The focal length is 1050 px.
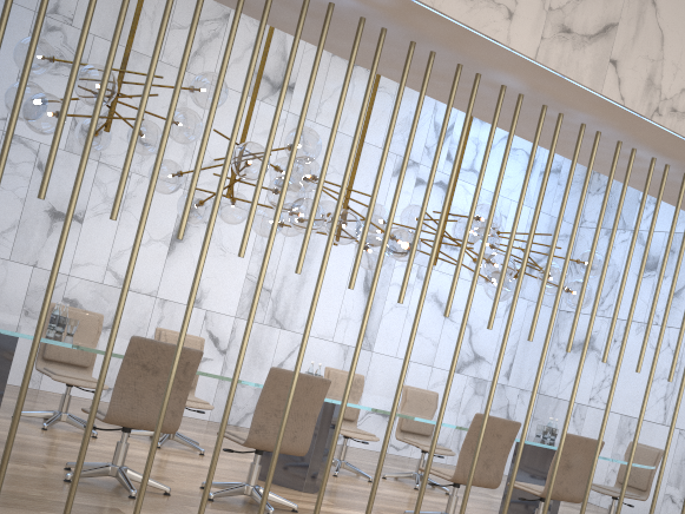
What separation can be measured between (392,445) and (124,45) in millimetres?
5953

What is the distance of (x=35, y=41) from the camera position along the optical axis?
3.36m

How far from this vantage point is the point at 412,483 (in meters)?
10.9

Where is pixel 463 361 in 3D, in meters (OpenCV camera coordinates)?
(1.66, 1.42, 14.15)

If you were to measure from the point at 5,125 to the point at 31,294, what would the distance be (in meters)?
1.73

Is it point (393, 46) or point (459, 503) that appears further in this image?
point (459, 503)

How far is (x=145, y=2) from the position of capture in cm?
1158

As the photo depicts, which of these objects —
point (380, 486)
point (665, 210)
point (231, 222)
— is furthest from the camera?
point (665, 210)

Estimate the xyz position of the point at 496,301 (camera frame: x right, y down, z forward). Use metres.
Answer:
(0.65, 0.19, 4.39)

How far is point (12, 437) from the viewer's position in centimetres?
338

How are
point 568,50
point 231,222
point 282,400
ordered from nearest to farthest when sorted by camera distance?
1. point 568,50
2. point 282,400
3. point 231,222

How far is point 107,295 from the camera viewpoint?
11.5m

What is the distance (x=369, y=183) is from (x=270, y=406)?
21.1 feet

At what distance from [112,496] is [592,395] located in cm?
901

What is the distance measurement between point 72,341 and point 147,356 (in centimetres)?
72

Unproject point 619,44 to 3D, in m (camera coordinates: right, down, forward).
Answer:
(1.14, -0.87, 4.29)

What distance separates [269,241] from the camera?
3819 mm

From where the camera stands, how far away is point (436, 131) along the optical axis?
13669 millimetres

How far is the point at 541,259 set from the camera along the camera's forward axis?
1477cm

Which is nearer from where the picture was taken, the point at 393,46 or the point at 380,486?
the point at 393,46

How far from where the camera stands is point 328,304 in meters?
13.0

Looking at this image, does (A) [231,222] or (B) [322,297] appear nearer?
(A) [231,222]

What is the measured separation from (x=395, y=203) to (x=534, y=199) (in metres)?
10.8
